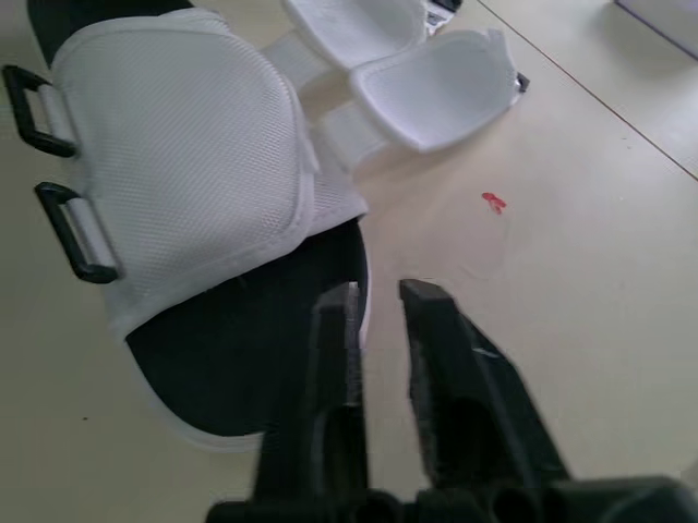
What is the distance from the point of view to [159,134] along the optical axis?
118mm

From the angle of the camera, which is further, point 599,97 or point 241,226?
point 599,97

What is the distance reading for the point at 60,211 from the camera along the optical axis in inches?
4.34

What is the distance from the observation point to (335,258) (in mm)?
136

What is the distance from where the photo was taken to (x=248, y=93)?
4.89 inches

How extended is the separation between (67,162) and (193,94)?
0.042 meters

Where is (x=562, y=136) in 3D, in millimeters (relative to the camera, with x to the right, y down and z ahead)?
(119, -70, 235)

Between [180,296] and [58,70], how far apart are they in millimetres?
77

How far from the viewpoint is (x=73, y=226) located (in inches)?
4.37

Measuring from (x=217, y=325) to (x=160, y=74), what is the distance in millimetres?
72

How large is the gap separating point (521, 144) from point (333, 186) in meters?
0.131

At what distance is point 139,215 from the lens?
0.113m

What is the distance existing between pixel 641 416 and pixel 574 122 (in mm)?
163

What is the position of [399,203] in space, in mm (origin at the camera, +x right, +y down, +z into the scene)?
(23, -27, 191)

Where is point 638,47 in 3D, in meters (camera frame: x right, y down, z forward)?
(0.205, -0.152, 0.298)

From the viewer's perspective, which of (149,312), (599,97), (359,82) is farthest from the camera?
(599,97)

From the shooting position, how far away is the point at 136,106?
0.118 metres

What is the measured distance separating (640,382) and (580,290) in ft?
0.141

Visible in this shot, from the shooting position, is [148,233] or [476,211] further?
[476,211]

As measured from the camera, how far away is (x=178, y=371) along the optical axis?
0.379 ft

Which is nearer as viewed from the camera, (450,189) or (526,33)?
(450,189)

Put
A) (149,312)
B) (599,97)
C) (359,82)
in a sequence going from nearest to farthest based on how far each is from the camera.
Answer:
1. (149,312)
2. (359,82)
3. (599,97)

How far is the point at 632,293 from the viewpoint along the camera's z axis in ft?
0.624
